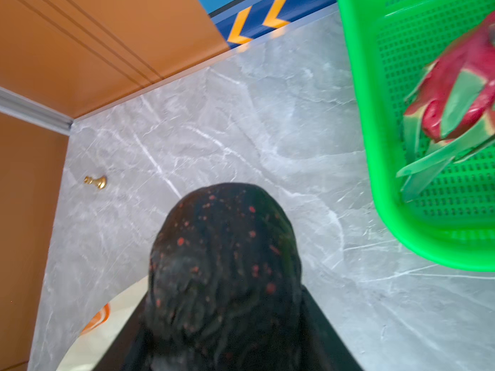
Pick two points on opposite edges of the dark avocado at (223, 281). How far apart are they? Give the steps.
Physical size ≈ 4.3 cm
Edge pixels: (148, 281), (301, 281)
Size in pixels = 301 - 148 = 153 px
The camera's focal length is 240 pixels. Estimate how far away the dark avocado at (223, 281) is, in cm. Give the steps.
Distance = focal length * physical size / size in pixels = 240 * 4.3 / 153 = 6.7 cm
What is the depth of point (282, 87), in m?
0.442
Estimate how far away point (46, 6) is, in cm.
44.9
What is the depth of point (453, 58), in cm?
24.7
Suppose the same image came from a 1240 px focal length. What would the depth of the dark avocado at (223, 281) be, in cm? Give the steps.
Distance = focal length * physical size / size in pixels = 1240 * 4.3 / 153 = 34.8 cm
